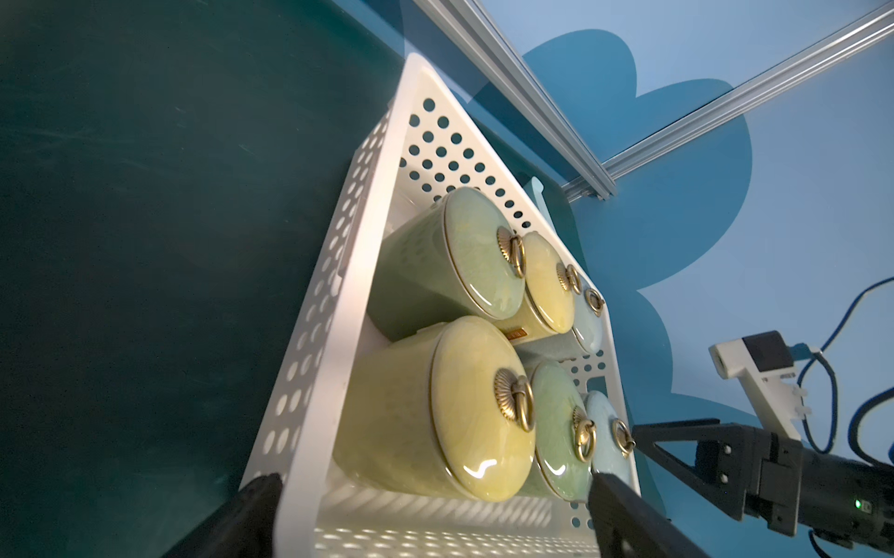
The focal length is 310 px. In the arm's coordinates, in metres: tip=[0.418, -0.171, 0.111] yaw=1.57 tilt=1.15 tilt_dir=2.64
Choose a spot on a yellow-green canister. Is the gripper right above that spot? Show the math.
Yellow-green canister: at (436, 427)
Going straight down, the gripper lands at: (298, 476)
Offset right in the picture: about 0.019 m
Offset up in the picture: about 0.017 m
Picture right, in the arm's axes = (cos(yaw), sin(yaw)) = (cos(1.57), sin(1.57)) = (0.001, 1.000)
Picture up, in the arm's axes = (-sin(yaw), cos(yaw)) = (-1.000, 0.001)
Move = offset right * picture right + offset up * picture up = 0.019 * (0.001, 1.000) + 0.017 * (-1.000, 0.001) = (-0.017, 0.019) m
Target = tip + move = (0.418, -0.171) + (-0.017, 0.019) = (0.401, -0.152) m
Length of the move = sqrt((-0.017)^2 + 0.019^2) = 0.025 m
Lined up (within 0.02 m)? 0.025 >= 0.02, so no
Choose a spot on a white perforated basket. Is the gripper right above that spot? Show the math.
White perforated basket: at (426, 154)
Going straight down, the gripper lands at: (298, 476)
Offset right in the picture: about 0.038 m
Offset up in the picture: about 0.207 m
Picture right, in the arm's axes = (cos(yaw), sin(yaw)) = (cos(1.57), sin(1.57)) = (0.001, 1.000)
Picture up, in the arm's axes = (-sin(yaw), cos(yaw)) = (-1.000, 0.001)
Move = offset right * picture right + offset up * picture up = 0.038 * (0.001, 1.000) + 0.207 * (-1.000, 0.001) = (-0.207, 0.038) m
Target = tip + move = (0.418, -0.171) + (-0.207, 0.038) = (0.211, -0.133) m
Length of the move = sqrt((-0.207)^2 + 0.038^2) = 0.210 m
Lined up (within 0.02 m)? 0.210 >= 0.02, so no
